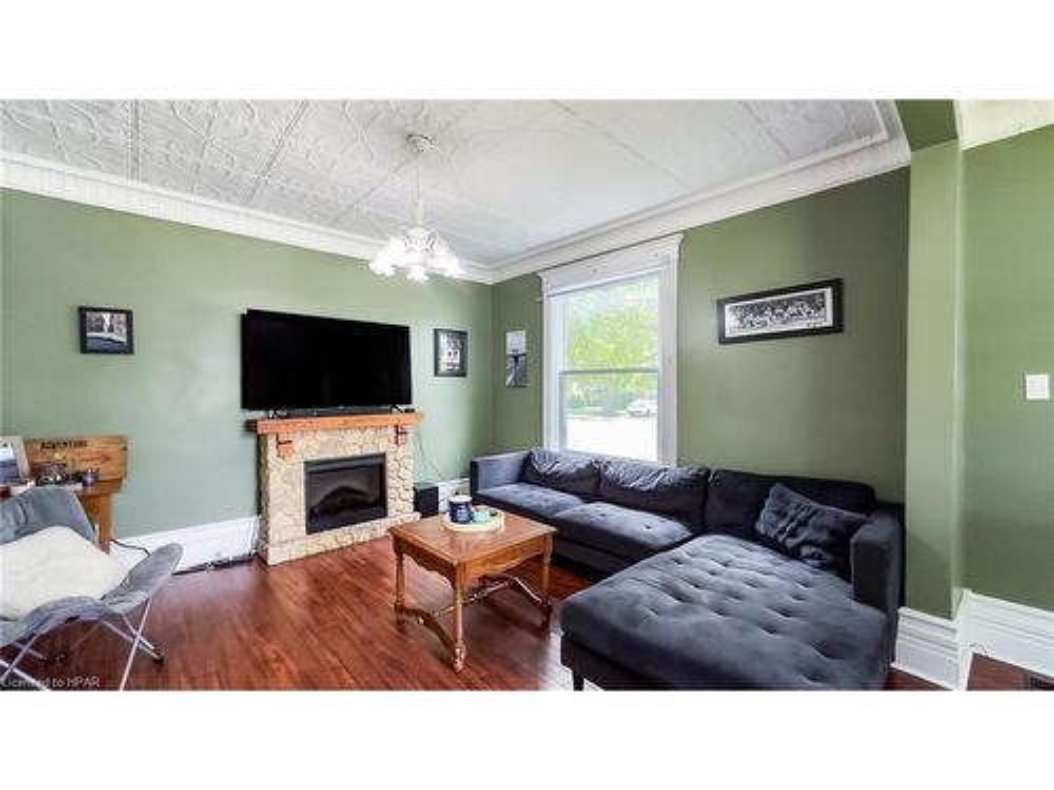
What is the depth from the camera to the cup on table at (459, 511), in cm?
227.7
